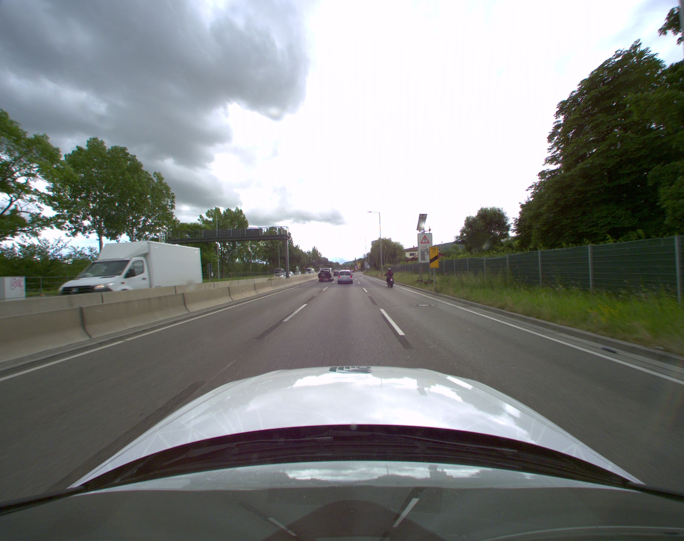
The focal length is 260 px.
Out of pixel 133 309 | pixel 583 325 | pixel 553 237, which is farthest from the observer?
pixel 553 237

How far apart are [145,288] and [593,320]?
16123mm

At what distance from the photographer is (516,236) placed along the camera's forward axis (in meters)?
31.5

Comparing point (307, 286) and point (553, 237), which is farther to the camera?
point (307, 286)

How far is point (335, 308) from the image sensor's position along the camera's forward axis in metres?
10.2

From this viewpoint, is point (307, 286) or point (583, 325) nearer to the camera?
point (583, 325)

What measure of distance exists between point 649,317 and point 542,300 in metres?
2.83

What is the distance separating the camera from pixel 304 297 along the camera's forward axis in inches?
587

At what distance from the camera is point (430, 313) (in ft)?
29.2

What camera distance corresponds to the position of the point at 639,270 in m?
7.94

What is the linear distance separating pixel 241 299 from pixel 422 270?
949 inches

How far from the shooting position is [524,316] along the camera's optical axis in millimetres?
7431

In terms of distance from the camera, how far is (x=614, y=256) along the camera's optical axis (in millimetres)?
8653

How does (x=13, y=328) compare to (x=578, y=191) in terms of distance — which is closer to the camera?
(x=13, y=328)

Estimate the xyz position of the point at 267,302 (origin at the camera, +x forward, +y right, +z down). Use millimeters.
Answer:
(12872, -3958, 1645)

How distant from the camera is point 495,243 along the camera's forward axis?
2950cm

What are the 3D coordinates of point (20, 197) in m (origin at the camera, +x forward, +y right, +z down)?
(21.83, -27.86, -6.03)

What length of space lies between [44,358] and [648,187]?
23.0 meters

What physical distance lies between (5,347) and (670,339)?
11.4 meters

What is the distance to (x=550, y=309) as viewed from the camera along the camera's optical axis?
7.30m

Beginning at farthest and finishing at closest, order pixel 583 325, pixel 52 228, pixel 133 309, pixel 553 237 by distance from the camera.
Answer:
pixel 52 228
pixel 553 237
pixel 133 309
pixel 583 325

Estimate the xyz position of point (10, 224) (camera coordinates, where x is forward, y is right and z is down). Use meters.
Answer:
(21.54, -28.27, -3.64)

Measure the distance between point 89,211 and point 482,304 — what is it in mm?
38360
